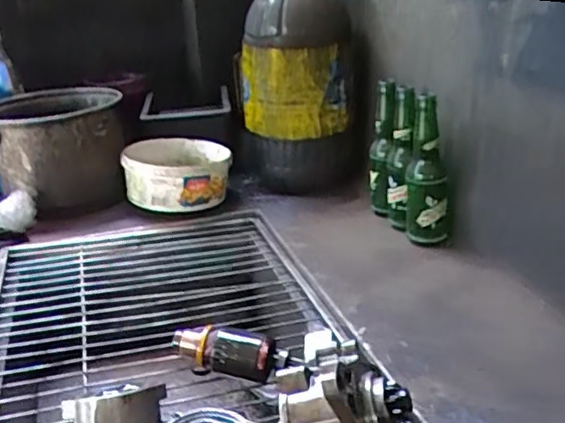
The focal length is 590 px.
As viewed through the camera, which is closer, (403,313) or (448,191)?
(403,313)

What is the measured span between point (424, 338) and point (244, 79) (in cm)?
57.4

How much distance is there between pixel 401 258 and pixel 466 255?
0.089m

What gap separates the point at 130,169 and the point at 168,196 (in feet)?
0.285

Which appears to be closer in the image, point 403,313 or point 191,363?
point 191,363

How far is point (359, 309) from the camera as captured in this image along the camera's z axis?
0.747m

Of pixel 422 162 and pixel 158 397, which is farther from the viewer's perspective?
pixel 422 162

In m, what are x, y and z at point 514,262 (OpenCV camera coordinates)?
(0.312, 0.069, 0.820)

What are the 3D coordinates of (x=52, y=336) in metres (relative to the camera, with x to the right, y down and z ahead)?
(-0.296, 0.161, 0.748)

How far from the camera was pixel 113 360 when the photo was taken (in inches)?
27.05

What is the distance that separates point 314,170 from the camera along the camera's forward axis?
3.514 feet

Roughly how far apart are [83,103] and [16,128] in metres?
0.206

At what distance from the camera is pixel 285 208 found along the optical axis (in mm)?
1080

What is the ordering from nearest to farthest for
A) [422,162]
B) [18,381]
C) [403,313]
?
1. [18,381]
2. [403,313]
3. [422,162]

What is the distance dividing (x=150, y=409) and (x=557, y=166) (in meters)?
0.560

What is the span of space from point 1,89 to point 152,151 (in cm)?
32.6

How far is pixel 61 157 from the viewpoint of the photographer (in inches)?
39.89

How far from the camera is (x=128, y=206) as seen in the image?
41.89 inches

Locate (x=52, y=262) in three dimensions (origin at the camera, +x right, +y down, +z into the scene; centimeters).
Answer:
(-36.1, 8.1, 91.6)

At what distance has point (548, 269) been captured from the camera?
795mm

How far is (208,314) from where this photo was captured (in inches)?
31.88

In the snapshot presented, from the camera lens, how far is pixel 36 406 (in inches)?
24.86

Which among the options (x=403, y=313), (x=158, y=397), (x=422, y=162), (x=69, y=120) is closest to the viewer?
(x=158, y=397)
